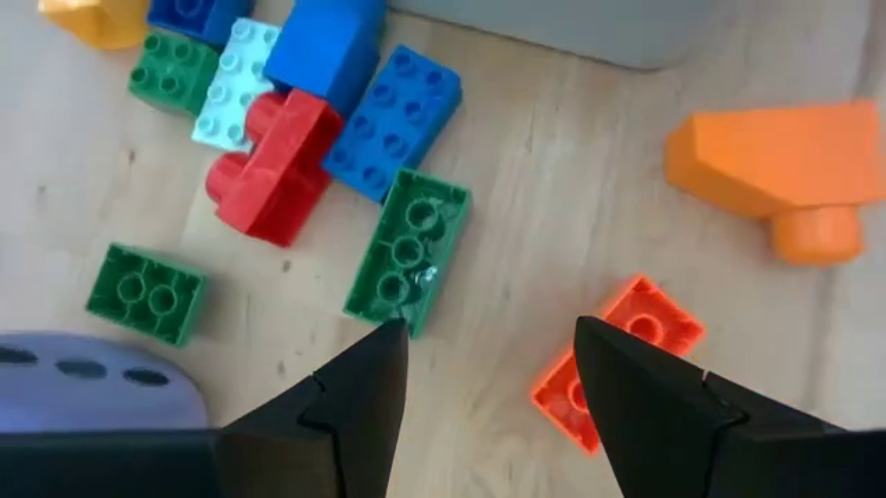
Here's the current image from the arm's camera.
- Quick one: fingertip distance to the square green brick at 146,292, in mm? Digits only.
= 159
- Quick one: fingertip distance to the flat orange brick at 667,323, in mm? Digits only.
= 90
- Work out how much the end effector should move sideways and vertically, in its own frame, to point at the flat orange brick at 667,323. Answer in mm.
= right by 71, down by 25
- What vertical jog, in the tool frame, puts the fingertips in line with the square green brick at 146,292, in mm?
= down by 25
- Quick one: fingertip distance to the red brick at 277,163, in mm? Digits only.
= 116
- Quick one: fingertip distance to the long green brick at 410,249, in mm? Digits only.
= 77
